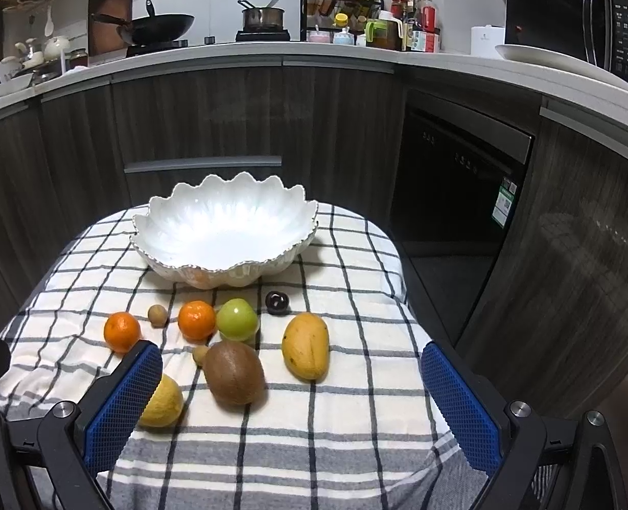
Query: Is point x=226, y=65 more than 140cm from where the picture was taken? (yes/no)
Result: No
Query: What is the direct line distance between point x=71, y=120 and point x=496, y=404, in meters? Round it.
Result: Approx. 1.31m
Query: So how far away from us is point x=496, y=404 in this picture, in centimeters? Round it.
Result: Approx. 7cm
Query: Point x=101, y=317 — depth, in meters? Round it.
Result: Approx. 0.34m
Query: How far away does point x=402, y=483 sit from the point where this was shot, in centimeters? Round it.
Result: Approx. 21cm
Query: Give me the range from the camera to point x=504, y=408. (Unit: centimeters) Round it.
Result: Approx. 7cm
